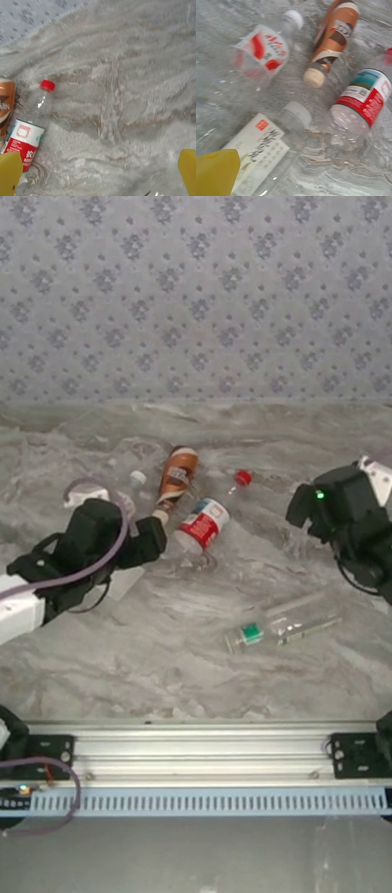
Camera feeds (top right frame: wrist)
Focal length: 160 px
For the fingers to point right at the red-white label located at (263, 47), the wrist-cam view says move up.
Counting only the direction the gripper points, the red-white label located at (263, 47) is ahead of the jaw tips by 13 centimetres.
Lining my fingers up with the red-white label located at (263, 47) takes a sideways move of 6 centimetres left.
